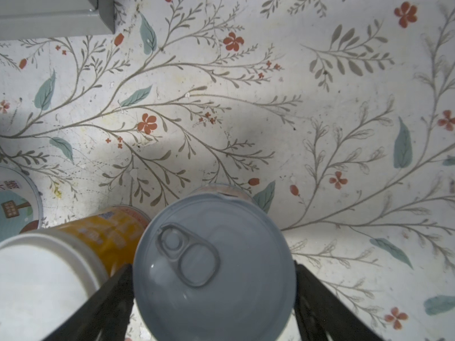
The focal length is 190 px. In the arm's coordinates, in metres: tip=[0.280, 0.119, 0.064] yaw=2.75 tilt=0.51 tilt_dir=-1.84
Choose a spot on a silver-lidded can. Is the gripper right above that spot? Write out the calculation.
Silver-lidded can: pixel (217, 301)
Where the gripper would land: (212, 275)
Gap right in the picture ~ 0.003 m
Gap up in the picture ~ -0.009 m
Picture right, in the arm's axes = (cos(yaw), sin(yaw)) = (cos(2.75), sin(2.75)) = (-0.924, 0.382)
Picture up, in the arm's axes = (-sin(yaw), cos(yaw)) = (-0.382, -0.924)
Move = gap right * picture right + gap up * picture up = 0.003 * (-0.924, 0.382) + (-0.009) * (-0.382, -0.924) = (0.001, 0.009) m
New position = tip + move = (0.280, 0.119) + (0.001, 0.009) = (0.281, 0.128) m
Distance to move = sqrt(0.001**2 + 0.009**2) = 0.009 m
Lined up (within 0.02 m)? 0.009 < 0.02, so yes
